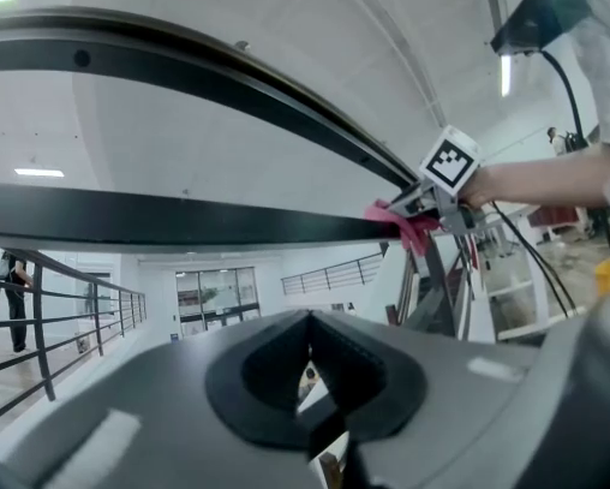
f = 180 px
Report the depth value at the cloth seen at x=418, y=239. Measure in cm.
I'd say 30.8 centimeters.

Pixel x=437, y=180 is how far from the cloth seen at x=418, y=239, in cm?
Around 12.6 centimeters, point to point.

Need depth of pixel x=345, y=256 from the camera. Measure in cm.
Close to 596.2 centimeters.

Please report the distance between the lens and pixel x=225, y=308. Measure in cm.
Somewhere near 660.4 centimeters.

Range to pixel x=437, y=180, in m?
About 0.213 meters from the camera.

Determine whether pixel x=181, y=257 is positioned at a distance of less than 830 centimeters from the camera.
Yep

